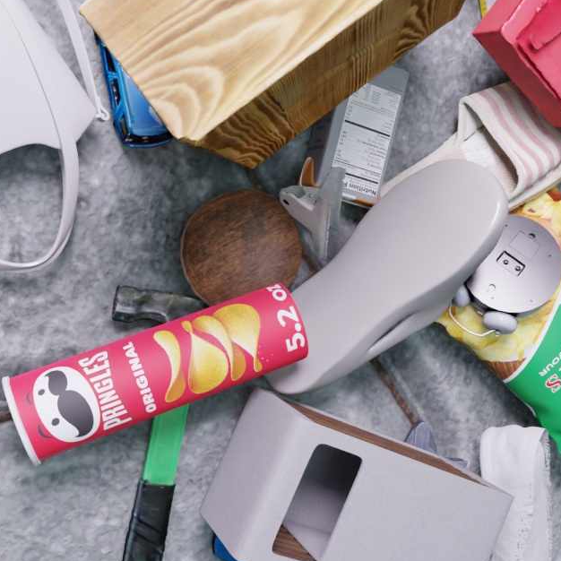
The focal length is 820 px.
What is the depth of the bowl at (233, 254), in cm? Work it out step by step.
Opposite edges: (180, 248), (302, 248)
Real size parallel to the image plane ≈ 10.6 cm
Apparent size = 302 - 180 = 122 px
Distance = focal length * real size / apparent size = 820 * 10.6 / 122 = 71.2 cm
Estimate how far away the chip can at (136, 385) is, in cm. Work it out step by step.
Opposite edges: (14, 423), (303, 323)
Real size parallel to the image plane ≈ 24.0 cm
Apparent size = sqrt((303 - 14)^2 + (423 - 323)^2) = 306 px
Distance = focal length * real size / apparent size = 820 * 24.0 / 306 = 64.3 cm
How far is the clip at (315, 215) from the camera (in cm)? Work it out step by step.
Opposite edges: (330, 169), (330, 260)
Real size parallel to the image plane ≈ 7.8 cm
Apparent size = 260 - 169 = 91 px
Distance = focal length * real size / apparent size = 820 * 7.8 / 91 = 70.3 cm
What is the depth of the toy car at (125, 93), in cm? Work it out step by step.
Opposite edges: (95, 36), (170, 140)
Real size parallel to the image plane ≈ 10.3 cm
Apparent size = sqrt((170 - 95)^2 + (140 - 36)^2) = 128 px
Distance = focal length * real size / apparent size = 820 * 10.3 / 128 = 66.0 cm
